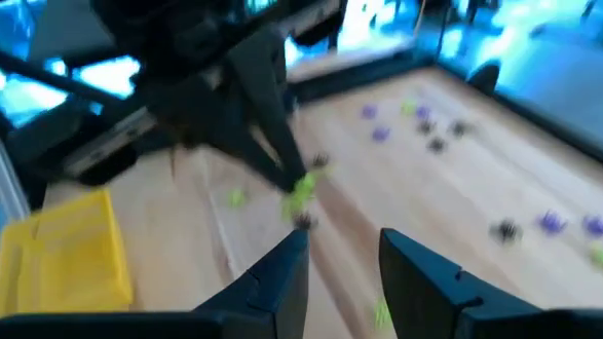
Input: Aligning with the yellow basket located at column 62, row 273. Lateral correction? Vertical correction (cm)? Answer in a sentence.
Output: For the TCP to aim directly at the yellow basket, the required in-plane correction is 31.5 cm to the left and 18.3 cm down.
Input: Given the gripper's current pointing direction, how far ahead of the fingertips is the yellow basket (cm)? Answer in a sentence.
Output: Depth-wise, along the approach, the yellow basket lies in front of the fingers by 23.6 cm.
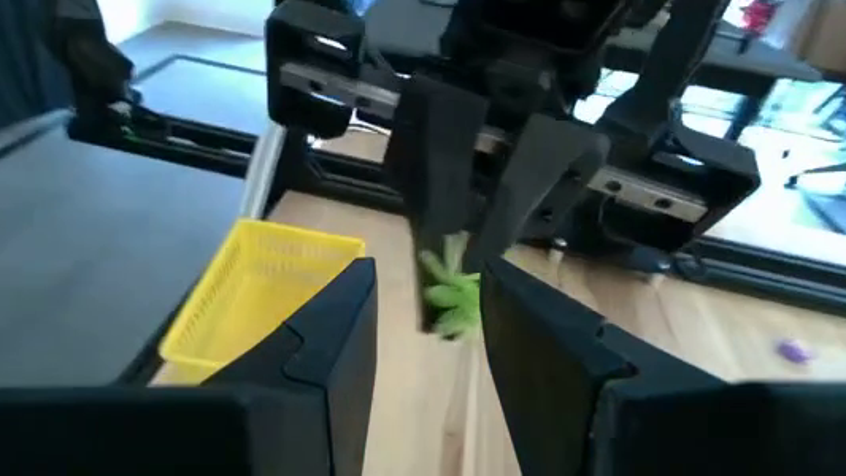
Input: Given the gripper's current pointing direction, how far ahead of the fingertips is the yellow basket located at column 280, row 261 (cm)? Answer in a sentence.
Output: Depth-wise, along the approach, the yellow basket lies in front of the fingers by 31.5 cm.
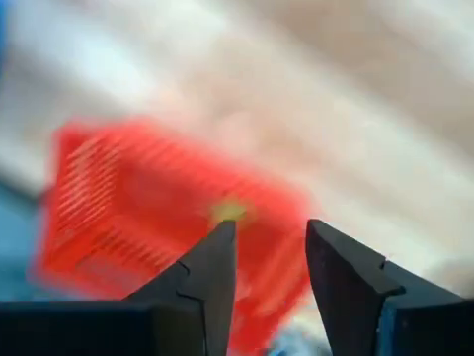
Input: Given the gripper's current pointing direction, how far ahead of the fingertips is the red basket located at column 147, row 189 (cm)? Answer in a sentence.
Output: Depth-wise, along the approach, the red basket lies in front of the fingers by 11.5 cm.
